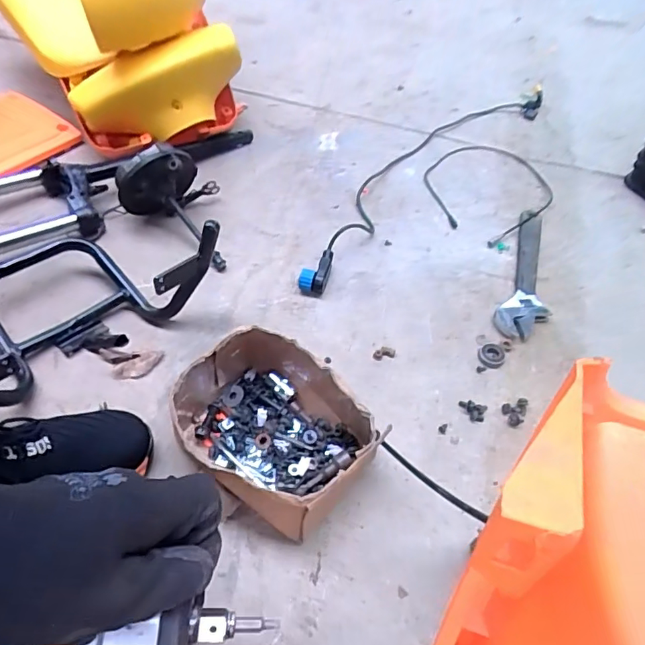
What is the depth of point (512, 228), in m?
0.911
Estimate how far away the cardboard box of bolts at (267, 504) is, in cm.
54.0
